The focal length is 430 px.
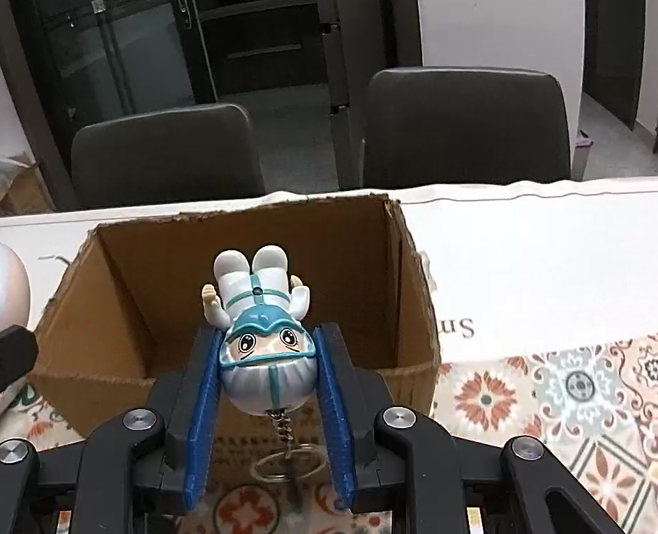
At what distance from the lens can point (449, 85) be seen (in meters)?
0.685

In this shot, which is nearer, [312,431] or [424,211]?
[312,431]

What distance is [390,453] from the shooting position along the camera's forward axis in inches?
3.04

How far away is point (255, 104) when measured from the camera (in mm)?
3019

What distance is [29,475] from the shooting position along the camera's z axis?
0.184 feet

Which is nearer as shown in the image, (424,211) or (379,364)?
(379,364)

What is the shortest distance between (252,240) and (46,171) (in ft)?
5.593

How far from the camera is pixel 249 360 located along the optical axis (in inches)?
3.98

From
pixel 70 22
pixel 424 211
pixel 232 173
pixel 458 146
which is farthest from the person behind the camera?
pixel 70 22

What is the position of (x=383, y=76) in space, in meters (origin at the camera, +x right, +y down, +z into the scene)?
(0.104, -0.331, 0.701)

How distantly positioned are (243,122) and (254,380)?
0.595m

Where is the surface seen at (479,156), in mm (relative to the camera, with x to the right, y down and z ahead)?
(269, -188, 711)

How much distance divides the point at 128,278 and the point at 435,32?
3.937 feet

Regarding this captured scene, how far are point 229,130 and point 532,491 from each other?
65.4 cm

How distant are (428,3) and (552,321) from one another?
109.8cm

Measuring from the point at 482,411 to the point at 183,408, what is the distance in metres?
0.302

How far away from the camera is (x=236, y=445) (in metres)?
0.237

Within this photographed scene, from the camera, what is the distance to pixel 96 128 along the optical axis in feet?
2.173

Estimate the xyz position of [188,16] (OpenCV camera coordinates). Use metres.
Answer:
(-0.453, -0.840, 1.209)

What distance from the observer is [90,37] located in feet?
4.126

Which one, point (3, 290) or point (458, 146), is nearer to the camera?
point (3, 290)

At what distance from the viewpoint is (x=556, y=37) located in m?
1.122

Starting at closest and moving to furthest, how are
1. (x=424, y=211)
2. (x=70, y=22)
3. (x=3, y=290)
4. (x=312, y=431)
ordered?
(x=3, y=290)
(x=312, y=431)
(x=424, y=211)
(x=70, y=22)
